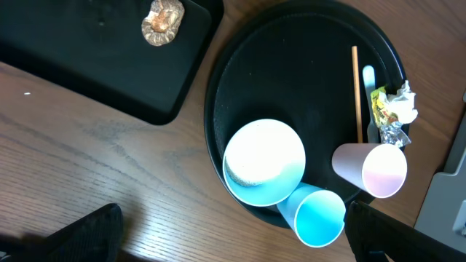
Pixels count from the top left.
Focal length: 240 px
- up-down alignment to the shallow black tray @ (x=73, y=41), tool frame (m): up: 0.045
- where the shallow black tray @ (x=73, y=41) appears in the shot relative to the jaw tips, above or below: above
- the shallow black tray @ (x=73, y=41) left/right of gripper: left
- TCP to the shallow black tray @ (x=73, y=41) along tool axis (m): 0.242
